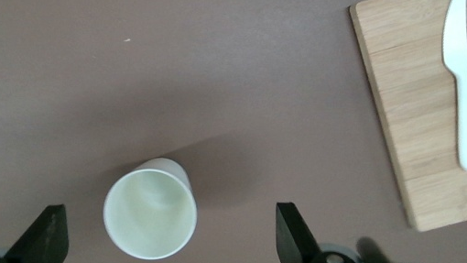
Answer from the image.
What planar nudge makes the fingers point straight at the white knife seen at (462,88), in centimeters? Count right and up as positive.
[+27.3, +3.1]

Quick sanity check: is the cup seen at (150,213) closer than 10 cm to the end effector tips?
No.

With 8 cm more along my pointing direction, would I still be short of the white knife seen at (462,88)?
Yes.

